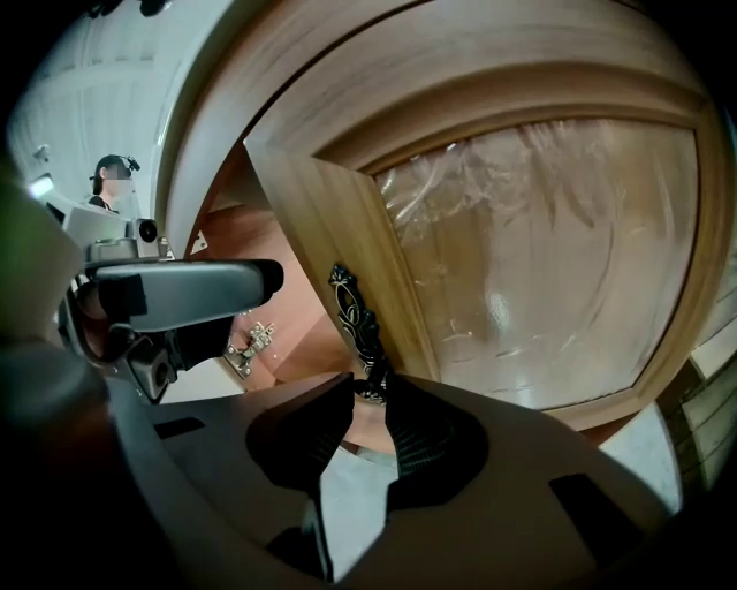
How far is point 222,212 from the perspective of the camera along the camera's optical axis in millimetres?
268

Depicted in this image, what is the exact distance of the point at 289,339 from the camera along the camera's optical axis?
1.189ft

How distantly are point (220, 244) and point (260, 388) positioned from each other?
0.922 ft

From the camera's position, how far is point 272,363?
308 millimetres

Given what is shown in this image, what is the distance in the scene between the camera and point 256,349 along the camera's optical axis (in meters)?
0.279

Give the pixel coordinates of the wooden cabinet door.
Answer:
(328,220)

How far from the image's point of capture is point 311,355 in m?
0.326

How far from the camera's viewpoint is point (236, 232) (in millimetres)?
294

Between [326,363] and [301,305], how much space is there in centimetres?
17.7

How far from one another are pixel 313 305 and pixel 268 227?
0.226m

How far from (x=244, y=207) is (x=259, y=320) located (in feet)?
0.799

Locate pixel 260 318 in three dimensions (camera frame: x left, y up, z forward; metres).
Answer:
(0.217, -0.060, 0.311)

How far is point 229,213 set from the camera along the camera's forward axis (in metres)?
0.281

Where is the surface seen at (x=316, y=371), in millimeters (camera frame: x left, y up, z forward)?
(94, -146, 281)

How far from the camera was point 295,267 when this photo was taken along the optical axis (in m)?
0.416

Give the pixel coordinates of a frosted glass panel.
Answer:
(541, 232)
